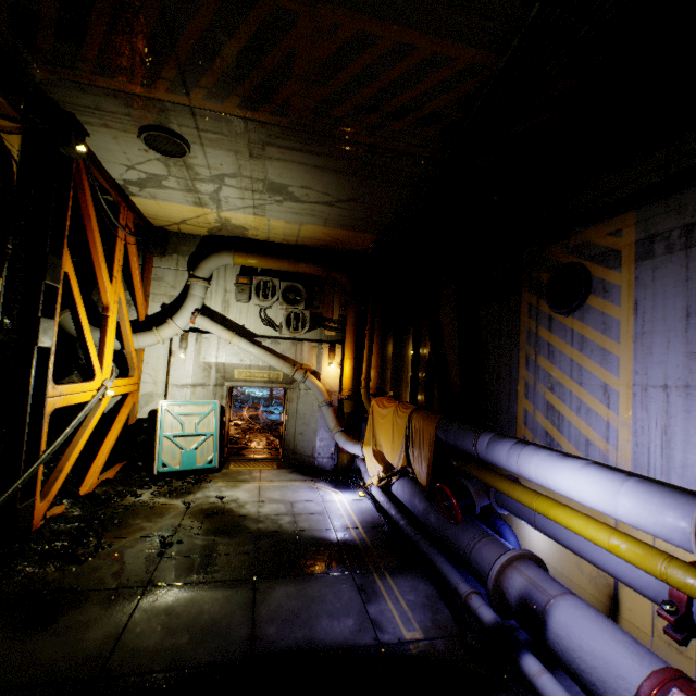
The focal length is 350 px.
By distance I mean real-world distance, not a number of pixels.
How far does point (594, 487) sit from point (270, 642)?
4.04 m

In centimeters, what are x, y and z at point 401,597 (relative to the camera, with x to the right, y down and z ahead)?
(79, 364, 508)

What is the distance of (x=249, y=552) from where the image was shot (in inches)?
236

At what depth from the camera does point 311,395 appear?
37.2 ft

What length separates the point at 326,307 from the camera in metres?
11.8

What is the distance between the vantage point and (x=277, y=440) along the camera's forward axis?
13.9m

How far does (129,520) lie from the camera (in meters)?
6.90

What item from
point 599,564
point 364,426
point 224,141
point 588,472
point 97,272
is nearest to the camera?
point 588,472

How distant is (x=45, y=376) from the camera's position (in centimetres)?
585

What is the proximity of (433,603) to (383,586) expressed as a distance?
753 millimetres

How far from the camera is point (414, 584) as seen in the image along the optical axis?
5.41 metres

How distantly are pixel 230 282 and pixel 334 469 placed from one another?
6.85m

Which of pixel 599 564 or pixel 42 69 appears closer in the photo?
pixel 599 564

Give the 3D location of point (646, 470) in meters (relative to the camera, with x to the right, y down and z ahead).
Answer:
(3.62, 1.48, 4.22)

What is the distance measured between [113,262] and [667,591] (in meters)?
10.6

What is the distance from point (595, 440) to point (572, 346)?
1.42m

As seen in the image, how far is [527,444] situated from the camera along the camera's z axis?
4691 millimetres

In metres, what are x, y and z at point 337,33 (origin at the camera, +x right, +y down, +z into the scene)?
(-0.12, -3.66, 4.05)

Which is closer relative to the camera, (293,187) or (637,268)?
(637,268)

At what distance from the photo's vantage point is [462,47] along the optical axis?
4.12 metres

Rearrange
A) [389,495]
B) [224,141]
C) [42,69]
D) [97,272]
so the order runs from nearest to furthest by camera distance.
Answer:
[42,69] → [224,141] → [97,272] → [389,495]

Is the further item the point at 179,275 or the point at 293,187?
the point at 179,275

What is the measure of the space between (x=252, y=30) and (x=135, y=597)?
735cm
